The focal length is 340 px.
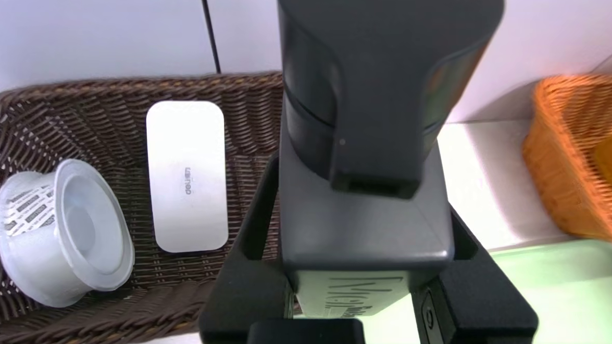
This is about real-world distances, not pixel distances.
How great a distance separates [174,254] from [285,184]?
26.7 cm

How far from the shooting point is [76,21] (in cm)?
23.1

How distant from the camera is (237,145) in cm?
36.1

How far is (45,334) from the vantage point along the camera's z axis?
8.36 inches

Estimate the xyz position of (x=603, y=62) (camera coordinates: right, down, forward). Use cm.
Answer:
(32.9, -12.1, 35.7)

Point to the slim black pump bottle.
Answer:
(367, 223)

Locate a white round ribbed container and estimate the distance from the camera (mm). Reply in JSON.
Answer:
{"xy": [60, 234], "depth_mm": 227}

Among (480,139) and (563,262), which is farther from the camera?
(480,139)

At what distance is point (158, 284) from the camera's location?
30.8 centimetres

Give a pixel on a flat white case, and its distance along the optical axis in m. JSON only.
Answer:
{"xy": [187, 176], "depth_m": 0.284}

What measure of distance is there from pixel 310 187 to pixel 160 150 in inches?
8.84

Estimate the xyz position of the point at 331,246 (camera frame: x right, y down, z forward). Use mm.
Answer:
(7, 19, 87)

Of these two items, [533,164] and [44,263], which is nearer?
[44,263]

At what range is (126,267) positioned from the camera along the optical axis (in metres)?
0.282

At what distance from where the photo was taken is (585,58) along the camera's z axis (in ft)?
1.138

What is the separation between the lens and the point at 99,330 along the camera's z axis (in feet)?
0.698

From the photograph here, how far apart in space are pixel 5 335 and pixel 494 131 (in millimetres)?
509

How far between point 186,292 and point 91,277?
0.227ft

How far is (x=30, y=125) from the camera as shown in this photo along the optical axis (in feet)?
0.923

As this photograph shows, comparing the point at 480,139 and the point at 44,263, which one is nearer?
the point at 44,263
